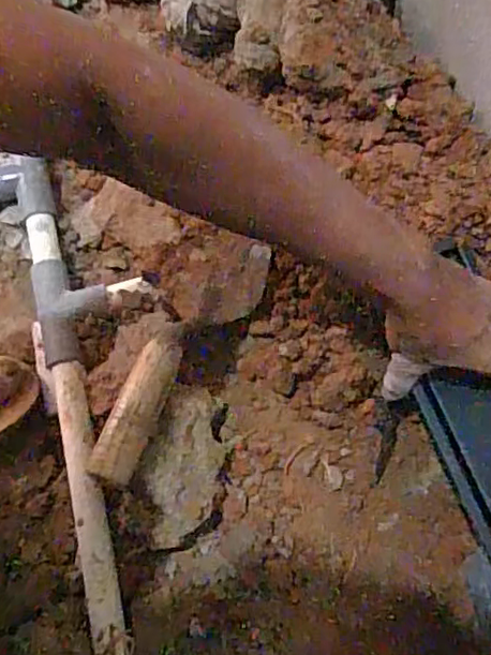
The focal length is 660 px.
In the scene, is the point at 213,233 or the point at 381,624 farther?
the point at 213,233

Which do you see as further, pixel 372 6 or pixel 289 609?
pixel 372 6

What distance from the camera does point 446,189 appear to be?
575 mm

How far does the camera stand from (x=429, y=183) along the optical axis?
1.903 feet

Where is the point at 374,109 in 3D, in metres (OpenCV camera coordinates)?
(0.118, -0.197, 0.597)

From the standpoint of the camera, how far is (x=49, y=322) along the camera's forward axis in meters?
0.612

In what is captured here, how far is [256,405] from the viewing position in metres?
0.580

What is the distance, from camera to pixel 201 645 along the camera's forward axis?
0.524m

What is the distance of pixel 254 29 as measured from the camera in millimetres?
602

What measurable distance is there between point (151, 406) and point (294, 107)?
11.94 inches

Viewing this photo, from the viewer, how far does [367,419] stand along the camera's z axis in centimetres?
58.5

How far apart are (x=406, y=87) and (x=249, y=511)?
40.2cm

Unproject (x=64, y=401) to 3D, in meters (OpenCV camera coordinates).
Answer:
(-0.153, 0.063, 0.573)

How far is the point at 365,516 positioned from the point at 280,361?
162mm

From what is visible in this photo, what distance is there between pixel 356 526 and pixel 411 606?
82 mm

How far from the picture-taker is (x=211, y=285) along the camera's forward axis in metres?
0.587

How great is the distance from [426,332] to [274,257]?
0.153 m

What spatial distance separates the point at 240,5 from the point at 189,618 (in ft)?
1.766

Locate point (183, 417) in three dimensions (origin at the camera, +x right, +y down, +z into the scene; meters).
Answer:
(-0.048, 0.072, 0.529)

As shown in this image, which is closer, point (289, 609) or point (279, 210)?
point (289, 609)

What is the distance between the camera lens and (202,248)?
594 millimetres
